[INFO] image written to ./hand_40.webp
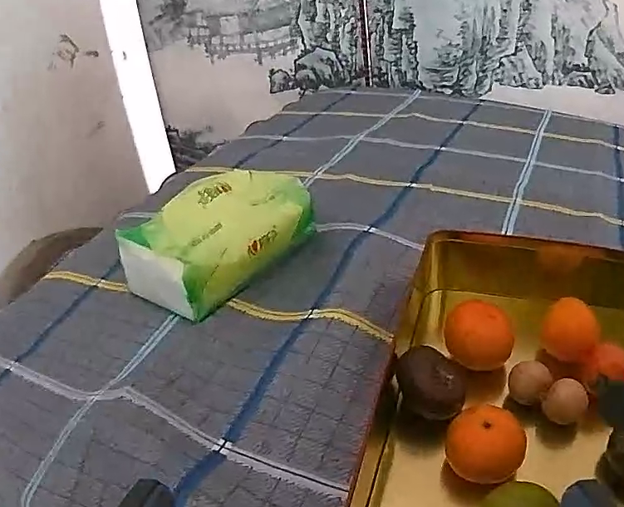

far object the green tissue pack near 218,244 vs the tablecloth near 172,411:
the green tissue pack
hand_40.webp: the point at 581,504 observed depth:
8.8cm
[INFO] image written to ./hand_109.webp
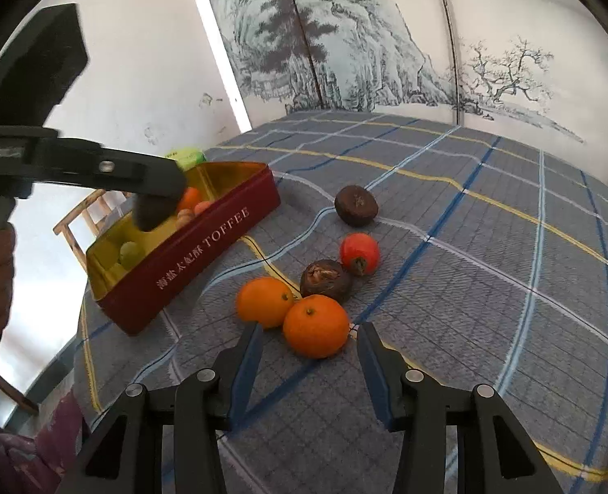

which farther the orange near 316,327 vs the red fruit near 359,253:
the red fruit
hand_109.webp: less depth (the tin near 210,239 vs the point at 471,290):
the point at 471,290
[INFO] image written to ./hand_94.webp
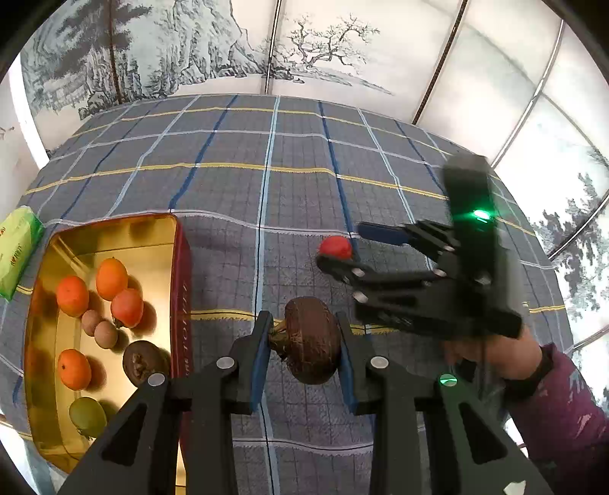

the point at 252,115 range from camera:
40.2cm
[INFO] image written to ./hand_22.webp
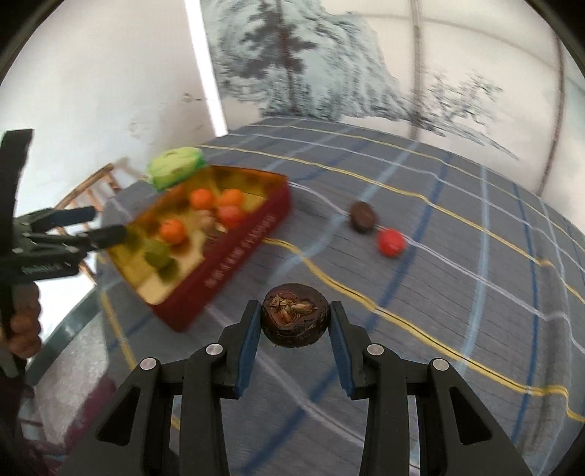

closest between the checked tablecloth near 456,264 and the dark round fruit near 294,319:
the dark round fruit
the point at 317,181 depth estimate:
38.0cm
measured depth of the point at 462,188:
34.2cm
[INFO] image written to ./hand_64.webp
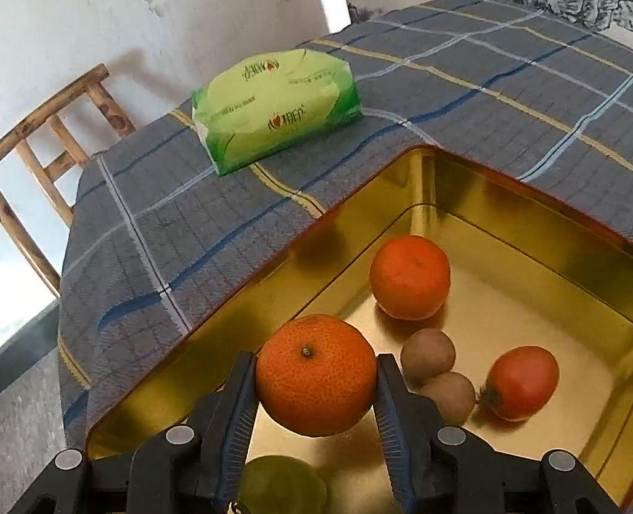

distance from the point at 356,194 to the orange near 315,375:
10.7cm
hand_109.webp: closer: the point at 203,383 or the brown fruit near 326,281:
the point at 203,383
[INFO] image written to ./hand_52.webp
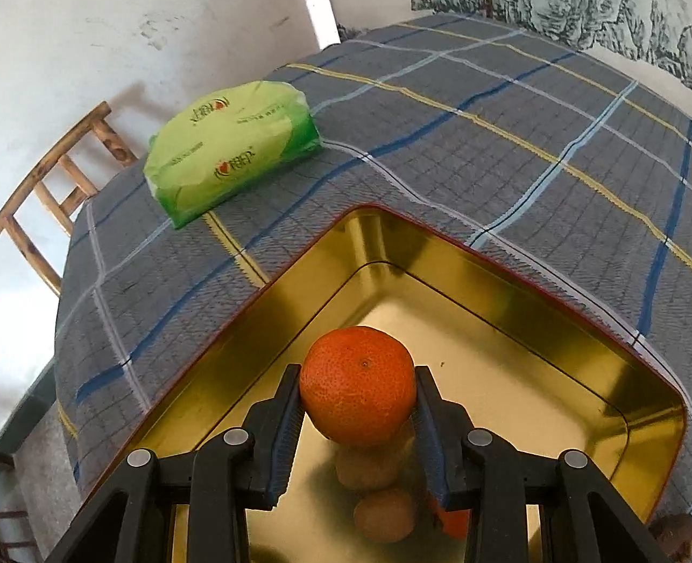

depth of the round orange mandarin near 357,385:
9.7cm
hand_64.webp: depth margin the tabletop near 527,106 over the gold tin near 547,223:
12.0cm
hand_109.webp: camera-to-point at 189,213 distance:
30.5cm
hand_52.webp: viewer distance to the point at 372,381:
9.8cm
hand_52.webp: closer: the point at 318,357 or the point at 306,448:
the point at 318,357
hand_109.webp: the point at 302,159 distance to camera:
40.3cm
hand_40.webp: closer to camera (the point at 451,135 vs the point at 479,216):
the point at 479,216
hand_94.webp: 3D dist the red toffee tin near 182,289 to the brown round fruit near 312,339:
12.7cm
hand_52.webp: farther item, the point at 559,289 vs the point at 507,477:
the point at 559,289
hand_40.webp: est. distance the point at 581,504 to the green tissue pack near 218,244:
29.6cm
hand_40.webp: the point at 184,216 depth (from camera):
35.5cm
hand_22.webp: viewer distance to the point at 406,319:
18.7cm
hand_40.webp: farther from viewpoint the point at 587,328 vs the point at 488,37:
the point at 488,37
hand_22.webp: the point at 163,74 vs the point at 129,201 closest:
the point at 129,201
